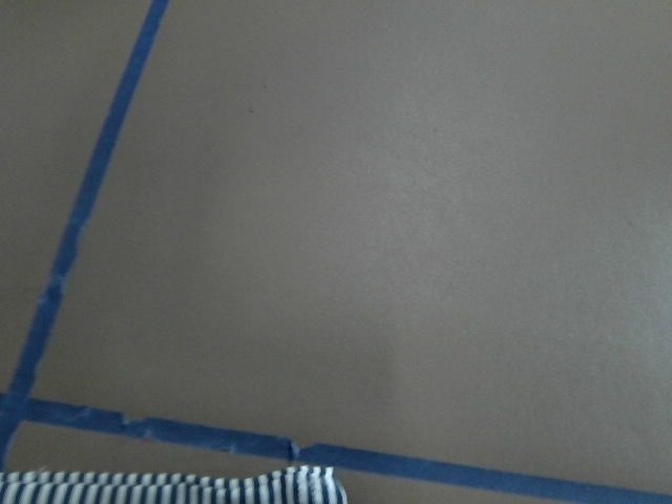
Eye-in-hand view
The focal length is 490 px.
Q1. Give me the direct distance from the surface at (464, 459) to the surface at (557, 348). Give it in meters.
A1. 0.084m.

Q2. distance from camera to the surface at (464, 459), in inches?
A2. 9.5in.

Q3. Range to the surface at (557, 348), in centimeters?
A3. 27.3cm.

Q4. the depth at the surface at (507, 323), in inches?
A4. 10.8in.

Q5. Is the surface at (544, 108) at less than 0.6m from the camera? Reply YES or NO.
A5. YES.

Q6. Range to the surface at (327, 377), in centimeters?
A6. 24.7cm.

